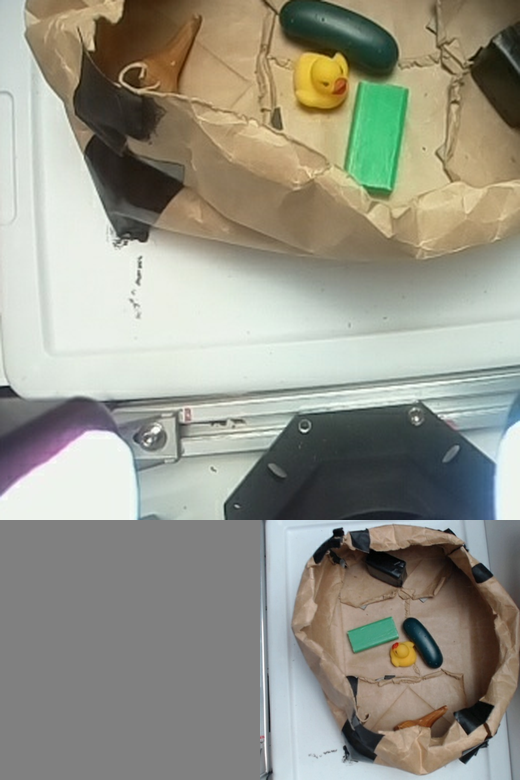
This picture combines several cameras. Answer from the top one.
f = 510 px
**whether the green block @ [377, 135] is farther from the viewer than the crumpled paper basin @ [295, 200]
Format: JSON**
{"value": true}

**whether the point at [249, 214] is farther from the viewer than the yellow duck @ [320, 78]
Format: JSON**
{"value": false}

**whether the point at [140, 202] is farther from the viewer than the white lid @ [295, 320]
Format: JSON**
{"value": false}

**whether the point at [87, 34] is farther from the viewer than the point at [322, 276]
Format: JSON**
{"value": false}

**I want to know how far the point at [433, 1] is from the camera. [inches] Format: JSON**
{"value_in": 11.5}

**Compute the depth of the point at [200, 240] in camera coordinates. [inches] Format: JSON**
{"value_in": 11.7}

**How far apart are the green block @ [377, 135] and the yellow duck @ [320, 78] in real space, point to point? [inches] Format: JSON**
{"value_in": 1.8}

